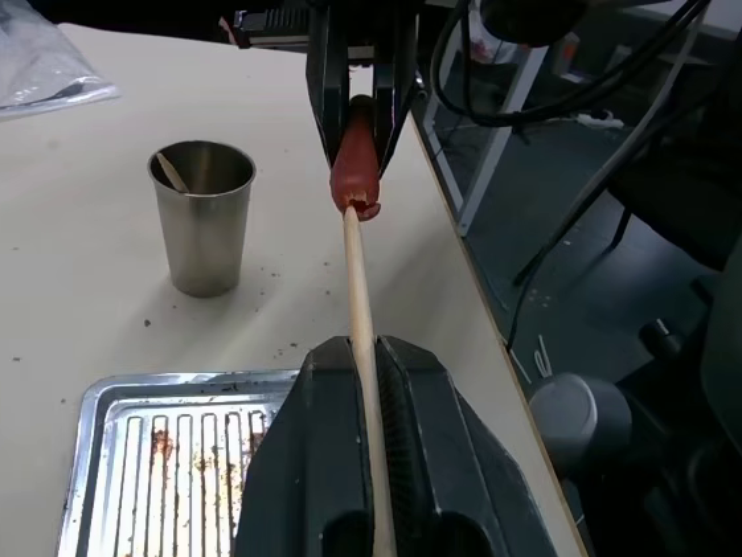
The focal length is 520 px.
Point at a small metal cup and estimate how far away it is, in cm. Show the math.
Position in the image: (204, 221)
Opposite edges: (201, 140), (201, 297)
Apparent span = 297 − 140 = 157 px
Real span ≈ 9.4 cm
Depth = focal length × real span / apparent span = 520 × 9.4 / 157 = 31.1 cm
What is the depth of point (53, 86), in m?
0.489
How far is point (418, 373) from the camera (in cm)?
7.5
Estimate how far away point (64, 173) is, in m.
0.424
